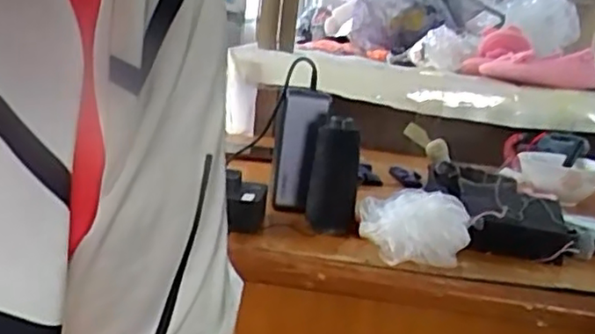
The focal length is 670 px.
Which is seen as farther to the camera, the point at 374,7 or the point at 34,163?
the point at 374,7

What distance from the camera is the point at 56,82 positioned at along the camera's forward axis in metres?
0.181

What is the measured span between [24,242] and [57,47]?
0.174 feet

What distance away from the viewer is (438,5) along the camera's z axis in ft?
6.394

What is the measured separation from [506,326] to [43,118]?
51.1 centimetres

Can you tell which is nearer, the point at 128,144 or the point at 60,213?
the point at 60,213

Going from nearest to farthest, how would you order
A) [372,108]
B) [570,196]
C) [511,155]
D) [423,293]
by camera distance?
[423,293] → [570,196] → [511,155] → [372,108]

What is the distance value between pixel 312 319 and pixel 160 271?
0.358 metres

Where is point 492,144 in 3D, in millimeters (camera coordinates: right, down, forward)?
(365, -42, 1255)

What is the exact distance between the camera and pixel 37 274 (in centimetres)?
18.5

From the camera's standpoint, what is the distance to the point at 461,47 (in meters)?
1.473

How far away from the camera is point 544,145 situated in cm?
115.3

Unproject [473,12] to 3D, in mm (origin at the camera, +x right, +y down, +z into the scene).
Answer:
(570, -500, 2177)

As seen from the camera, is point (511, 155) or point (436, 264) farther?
point (511, 155)

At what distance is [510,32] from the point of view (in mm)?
1441

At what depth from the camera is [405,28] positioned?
1.913 m

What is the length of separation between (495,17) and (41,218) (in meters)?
2.277

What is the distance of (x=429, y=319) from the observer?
1.976ft

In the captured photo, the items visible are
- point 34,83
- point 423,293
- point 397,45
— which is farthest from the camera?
point 397,45

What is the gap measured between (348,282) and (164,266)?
352 mm

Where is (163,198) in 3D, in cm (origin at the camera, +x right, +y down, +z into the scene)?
(-5.0, 1.2, 25.4)

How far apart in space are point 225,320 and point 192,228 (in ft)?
0.220

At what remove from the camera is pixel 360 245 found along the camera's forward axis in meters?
0.657
